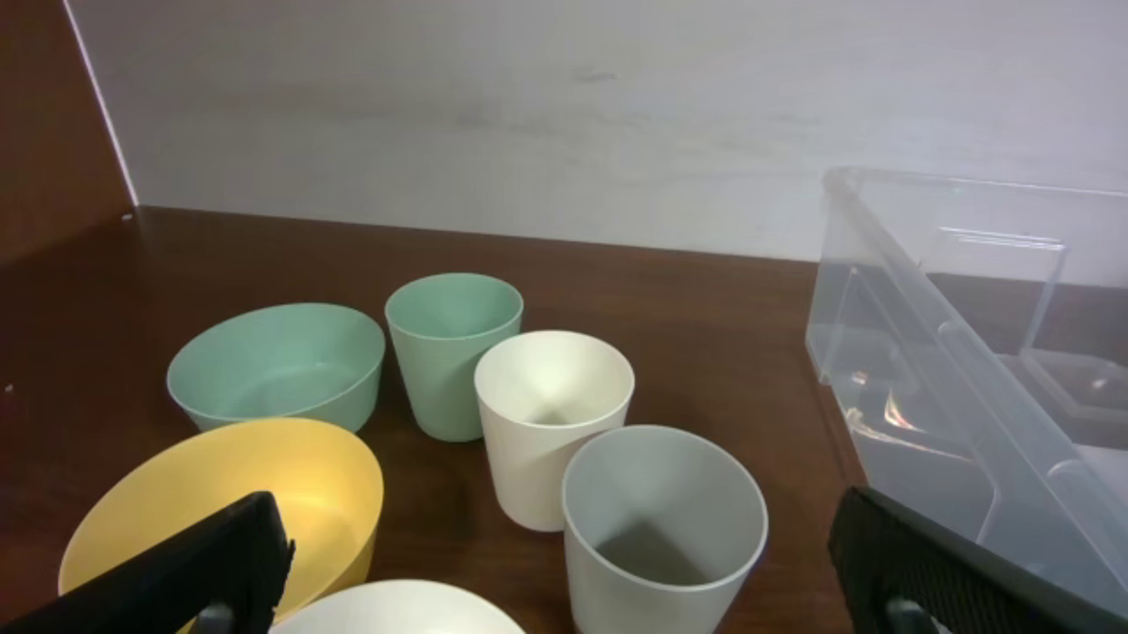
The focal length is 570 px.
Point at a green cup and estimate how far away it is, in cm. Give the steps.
Pixel: (452, 314)
Edges: (454, 273), (454, 441)
Size in the image = 441 - 273 = 168 px
True size: about 10.4 cm
Distance from the camera = focal length * true size / size in the image = 570 * 10.4 / 168 = 35.3 cm
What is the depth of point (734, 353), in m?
0.453
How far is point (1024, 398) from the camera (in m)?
0.178
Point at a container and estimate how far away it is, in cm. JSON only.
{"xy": [970, 333], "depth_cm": 21.6}
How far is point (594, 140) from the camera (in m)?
0.573
